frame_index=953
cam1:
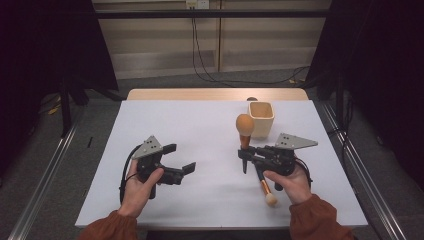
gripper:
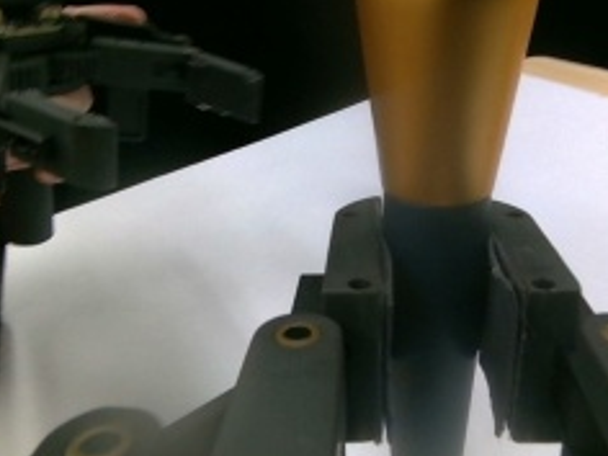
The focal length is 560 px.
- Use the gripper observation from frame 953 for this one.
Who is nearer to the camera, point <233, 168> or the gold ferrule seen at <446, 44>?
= gold ferrule seen at <446, 44>
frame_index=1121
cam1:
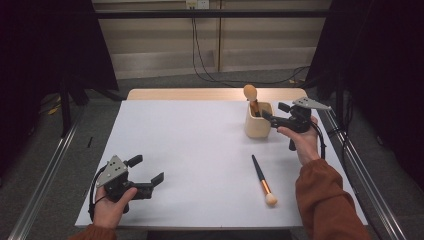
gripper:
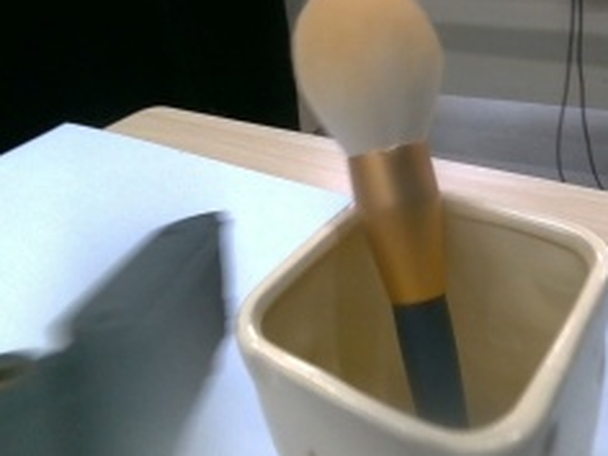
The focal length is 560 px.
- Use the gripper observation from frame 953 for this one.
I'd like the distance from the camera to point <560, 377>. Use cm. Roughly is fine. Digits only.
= 7
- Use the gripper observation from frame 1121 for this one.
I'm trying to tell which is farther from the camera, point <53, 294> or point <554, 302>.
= point <53, 294>
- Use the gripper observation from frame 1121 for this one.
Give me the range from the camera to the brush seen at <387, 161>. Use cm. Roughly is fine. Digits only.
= 16
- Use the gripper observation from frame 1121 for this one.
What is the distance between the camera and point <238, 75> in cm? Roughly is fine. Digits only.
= 144
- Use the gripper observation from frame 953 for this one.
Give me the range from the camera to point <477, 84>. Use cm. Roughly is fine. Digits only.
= 6
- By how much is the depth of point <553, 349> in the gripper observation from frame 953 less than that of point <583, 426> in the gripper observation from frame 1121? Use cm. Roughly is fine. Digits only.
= 8
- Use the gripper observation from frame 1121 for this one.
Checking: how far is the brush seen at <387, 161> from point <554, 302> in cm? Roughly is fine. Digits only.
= 7
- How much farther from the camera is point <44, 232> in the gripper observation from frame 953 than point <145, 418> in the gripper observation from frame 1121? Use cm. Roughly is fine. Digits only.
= 24
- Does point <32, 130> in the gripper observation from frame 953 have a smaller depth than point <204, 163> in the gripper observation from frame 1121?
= yes
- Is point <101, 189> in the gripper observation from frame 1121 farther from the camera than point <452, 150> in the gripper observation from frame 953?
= yes
